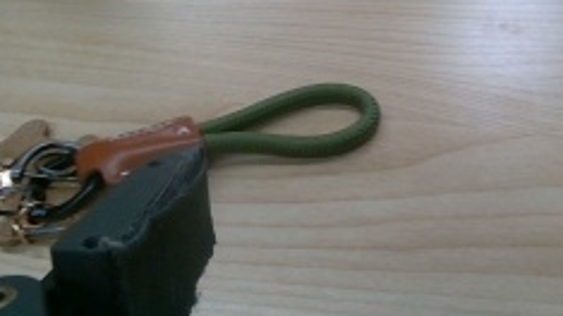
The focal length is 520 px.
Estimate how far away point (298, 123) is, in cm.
19.3
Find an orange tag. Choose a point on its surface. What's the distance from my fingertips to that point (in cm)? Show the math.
Where the fingertips would meet: pixel (397, 178), depth ≈ 11.2 cm
Orange tag: pixel (111, 156), depth ≈ 16.4 cm
Ahead = object depth − fingertip depth = 16.4 − 11.2 = 5.2 cm
Right of the fingertips ≈ -8.6 cm
Down from the fingertips ≈ -0.4 cm
Straight-line distance = √(ahead² + right² + down²) = √(5.2² + (-8.6)² + (-0.4)²) = 10.1 cm
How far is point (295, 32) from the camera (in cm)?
23.0
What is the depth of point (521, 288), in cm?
14.6
